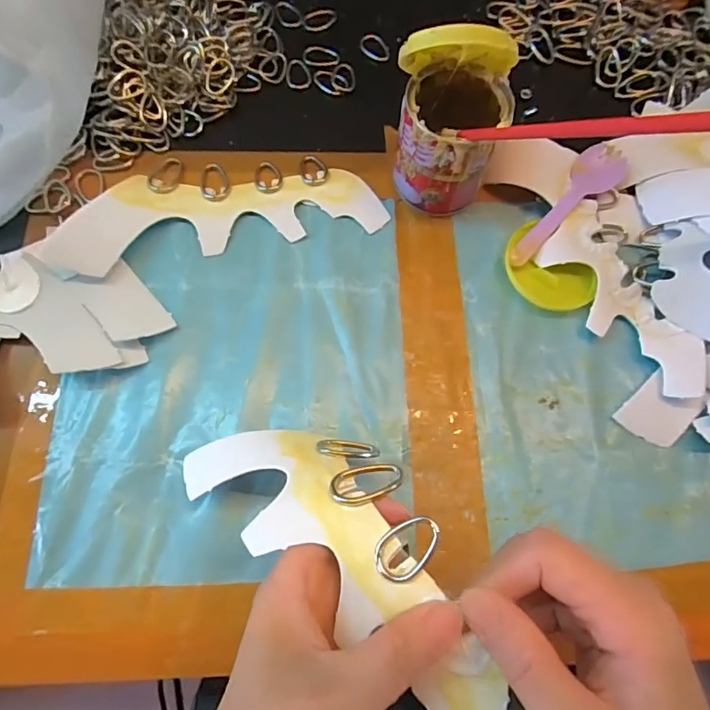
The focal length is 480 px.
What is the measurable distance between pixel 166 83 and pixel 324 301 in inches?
8.11

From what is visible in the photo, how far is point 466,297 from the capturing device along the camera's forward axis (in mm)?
319

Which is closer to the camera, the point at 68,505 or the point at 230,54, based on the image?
the point at 68,505

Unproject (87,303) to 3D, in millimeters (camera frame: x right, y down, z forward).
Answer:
(-170, -33, 304)

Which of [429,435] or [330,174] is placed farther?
[330,174]

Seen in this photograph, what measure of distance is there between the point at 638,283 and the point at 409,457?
19.3cm

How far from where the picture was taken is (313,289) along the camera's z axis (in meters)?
0.32

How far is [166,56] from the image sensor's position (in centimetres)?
35.1

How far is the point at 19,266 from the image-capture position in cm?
29.9

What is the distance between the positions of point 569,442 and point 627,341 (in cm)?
7.9

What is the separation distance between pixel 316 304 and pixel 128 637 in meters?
0.21

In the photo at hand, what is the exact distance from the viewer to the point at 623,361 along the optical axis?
304mm

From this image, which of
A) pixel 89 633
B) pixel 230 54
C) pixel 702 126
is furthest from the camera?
pixel 230 54

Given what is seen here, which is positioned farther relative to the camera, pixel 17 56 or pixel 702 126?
pixel 17 56

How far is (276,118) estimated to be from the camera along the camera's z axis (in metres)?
0.36

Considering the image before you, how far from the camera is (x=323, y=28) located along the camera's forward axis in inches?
15.48

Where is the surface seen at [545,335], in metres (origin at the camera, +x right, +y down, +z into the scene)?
(0.124, -0.013, 0.311)

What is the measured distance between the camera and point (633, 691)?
0.499 ft

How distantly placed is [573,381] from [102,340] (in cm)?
29.5

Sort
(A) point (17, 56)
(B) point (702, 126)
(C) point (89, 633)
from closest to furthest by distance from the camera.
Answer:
1. (B) point (702, 126)
2. (C) point (89, 633)
3. (A) point (17, 56)

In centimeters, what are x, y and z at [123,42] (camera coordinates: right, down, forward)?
(-16.7, -22.5, 34.4)

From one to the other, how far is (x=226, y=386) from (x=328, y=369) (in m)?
0.06

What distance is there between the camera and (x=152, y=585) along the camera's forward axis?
0.26 m
